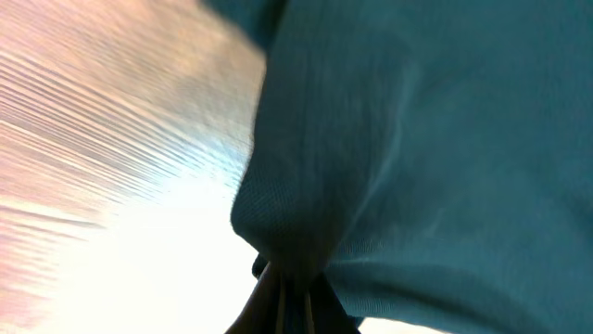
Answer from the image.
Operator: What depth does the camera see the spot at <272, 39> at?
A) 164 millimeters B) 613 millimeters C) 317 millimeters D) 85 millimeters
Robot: A
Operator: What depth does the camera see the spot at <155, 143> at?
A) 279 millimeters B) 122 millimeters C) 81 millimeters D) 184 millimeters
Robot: D
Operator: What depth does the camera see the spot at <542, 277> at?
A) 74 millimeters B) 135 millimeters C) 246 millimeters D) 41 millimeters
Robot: C
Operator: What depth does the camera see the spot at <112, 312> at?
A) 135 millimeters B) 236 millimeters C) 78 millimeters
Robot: B
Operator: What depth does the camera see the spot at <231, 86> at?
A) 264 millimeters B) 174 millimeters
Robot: B
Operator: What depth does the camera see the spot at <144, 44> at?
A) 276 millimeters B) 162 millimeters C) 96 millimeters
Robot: B
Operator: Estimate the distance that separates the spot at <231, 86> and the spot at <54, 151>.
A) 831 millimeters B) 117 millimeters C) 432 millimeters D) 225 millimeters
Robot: B
